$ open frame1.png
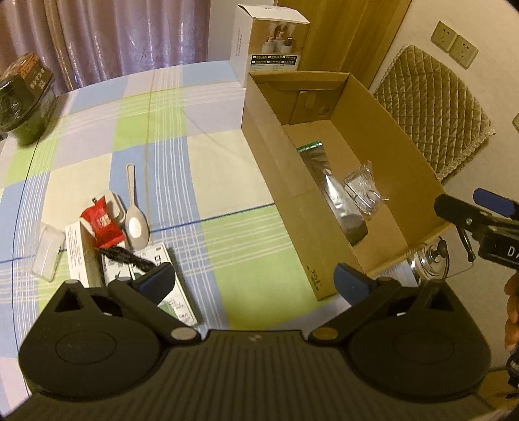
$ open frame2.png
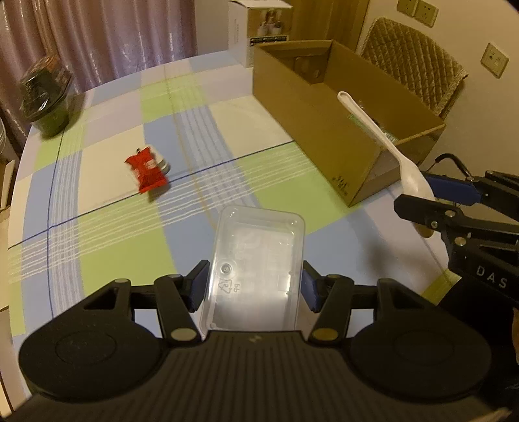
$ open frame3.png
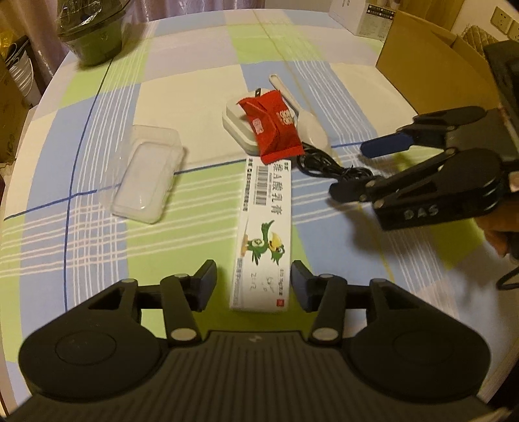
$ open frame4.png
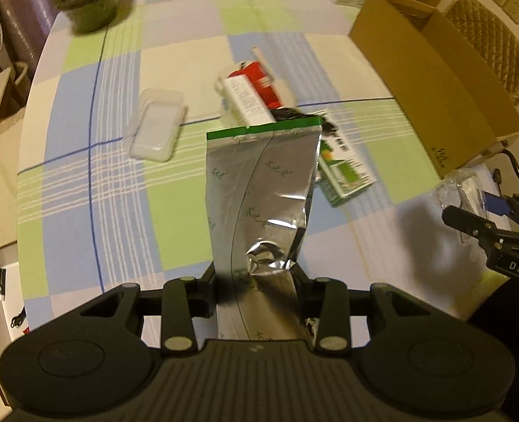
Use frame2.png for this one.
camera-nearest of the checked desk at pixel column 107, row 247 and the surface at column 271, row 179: The checked desk at pixel column 107, row 247
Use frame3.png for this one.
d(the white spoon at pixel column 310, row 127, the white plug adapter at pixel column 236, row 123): 7.6 centimeters
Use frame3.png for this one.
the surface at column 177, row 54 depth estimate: 31.7 centimeters
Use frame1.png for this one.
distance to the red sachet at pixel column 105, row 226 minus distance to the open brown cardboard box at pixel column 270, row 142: -5.4 centimeters
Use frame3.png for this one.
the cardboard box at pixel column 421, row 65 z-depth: 24.8 centimeters
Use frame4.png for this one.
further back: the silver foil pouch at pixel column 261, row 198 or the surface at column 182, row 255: The surface at column 182, row 255
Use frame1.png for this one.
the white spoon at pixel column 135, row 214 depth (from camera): 32.0 centimeters
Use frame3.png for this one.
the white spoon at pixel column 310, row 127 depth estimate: 23.6 centimeters
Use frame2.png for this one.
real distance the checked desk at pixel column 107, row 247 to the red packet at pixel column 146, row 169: 13.0 centimeters
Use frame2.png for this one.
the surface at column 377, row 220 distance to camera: 35.1 centimeters
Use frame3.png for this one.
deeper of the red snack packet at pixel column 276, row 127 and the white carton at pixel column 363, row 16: The white carton
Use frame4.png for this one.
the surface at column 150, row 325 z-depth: 23.5 centimeters
